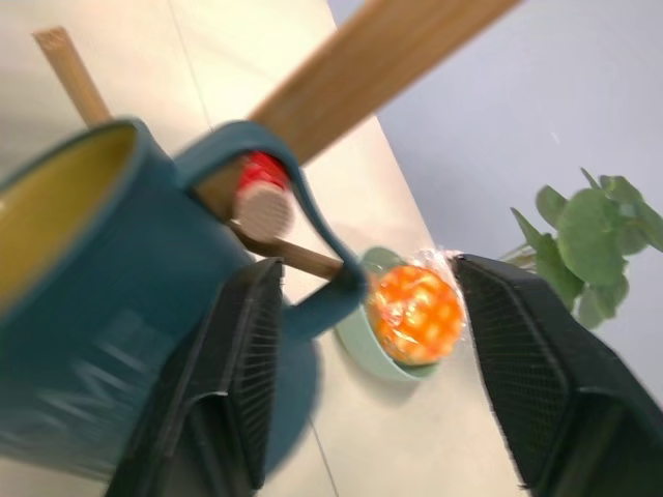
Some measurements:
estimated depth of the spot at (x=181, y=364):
0.06 meters
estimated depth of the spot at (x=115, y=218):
0.08 meters
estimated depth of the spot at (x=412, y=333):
0.35 meters
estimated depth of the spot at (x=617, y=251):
0.38 meters
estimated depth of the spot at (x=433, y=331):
0.36 meters
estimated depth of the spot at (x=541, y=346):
0.06 meters
